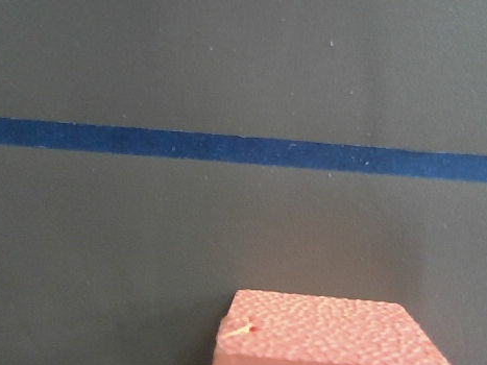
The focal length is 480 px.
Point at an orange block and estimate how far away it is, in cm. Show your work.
Location: (296, 355)
Edge pixels: (215, 353), (440, 353)
Apparent span = 440 - 215 = 225 px
Physical span: about 5.9 cm
Depth = focal length * physical span / apparent span = 480 * 5.9 / 225 = 12.6 cm
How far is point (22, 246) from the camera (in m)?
0.176
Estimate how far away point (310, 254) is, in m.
0.175
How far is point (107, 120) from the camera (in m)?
0.176
